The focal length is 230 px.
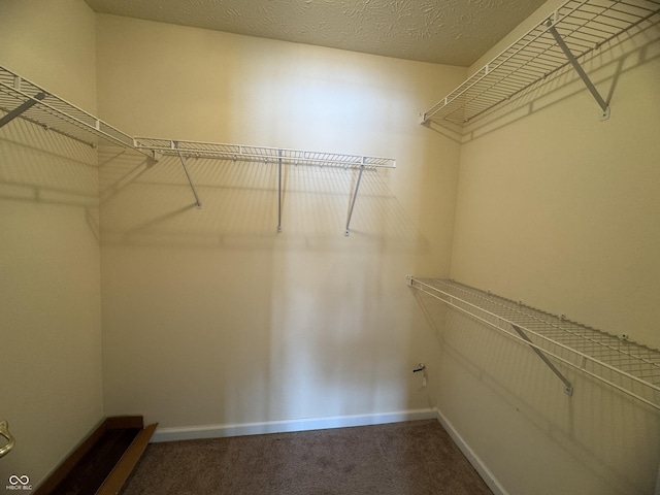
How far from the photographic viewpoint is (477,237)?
4.95ft

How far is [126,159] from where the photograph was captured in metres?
1.38

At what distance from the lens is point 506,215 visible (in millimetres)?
1305

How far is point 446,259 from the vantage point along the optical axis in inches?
68.5

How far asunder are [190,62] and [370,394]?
99.6 inches

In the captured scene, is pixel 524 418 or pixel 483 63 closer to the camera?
pixel 524 418

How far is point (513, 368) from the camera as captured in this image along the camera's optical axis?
1.24 m

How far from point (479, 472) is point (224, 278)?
6.52 feet

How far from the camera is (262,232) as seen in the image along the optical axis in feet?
5.01

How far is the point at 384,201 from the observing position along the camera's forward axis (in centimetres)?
164

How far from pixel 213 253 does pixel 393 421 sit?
1814 millimetres

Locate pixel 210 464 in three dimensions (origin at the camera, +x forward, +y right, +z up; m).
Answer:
(1.40, -0.73, -1.32)

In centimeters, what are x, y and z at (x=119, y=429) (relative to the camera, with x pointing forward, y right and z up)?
(148, -135, -117)

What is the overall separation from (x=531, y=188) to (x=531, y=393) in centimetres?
102

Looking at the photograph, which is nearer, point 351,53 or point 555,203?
point 555,203

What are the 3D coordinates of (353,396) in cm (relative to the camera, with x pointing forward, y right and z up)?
(172, 17, -111)

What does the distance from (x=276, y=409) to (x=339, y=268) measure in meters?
1.10

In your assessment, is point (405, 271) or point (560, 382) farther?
point (405, 271)

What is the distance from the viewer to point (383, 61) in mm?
1557

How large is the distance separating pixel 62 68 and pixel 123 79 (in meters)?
0.26

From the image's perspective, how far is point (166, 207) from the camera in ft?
4.70
